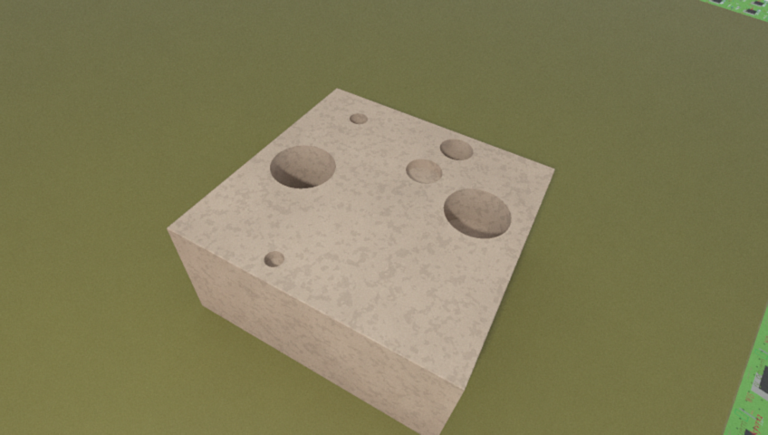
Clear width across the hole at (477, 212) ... 4 cm
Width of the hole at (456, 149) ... 2 cm
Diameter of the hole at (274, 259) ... 1 cm
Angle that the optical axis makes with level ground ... 48 degrees
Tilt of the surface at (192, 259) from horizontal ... 90 degrees
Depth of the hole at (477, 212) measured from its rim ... 3 cm
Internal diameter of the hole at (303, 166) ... 4 cm
